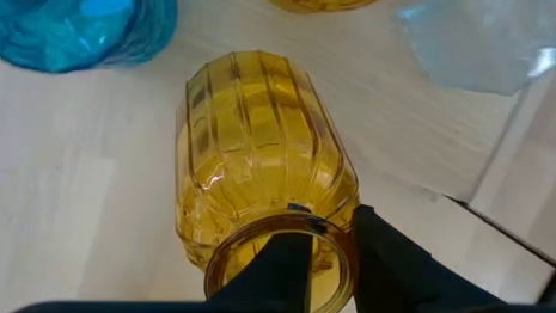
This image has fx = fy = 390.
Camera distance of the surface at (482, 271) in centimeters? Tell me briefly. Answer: Close to 32.3 cm.
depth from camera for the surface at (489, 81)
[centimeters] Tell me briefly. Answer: 17.4 cm from the camera.
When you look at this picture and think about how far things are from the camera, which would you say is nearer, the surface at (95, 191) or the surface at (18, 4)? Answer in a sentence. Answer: The closer one is the surface at (18, 4).
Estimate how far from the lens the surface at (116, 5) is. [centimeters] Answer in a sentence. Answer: It's about 12.9 cm away.
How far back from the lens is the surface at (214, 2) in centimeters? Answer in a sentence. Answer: It's roughly 21.2 cm from the lens.
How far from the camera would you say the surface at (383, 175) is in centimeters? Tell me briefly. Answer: Roughly 29.2 cm.
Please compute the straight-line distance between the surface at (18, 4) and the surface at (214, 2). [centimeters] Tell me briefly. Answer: Around 11.0 cm, point to point.
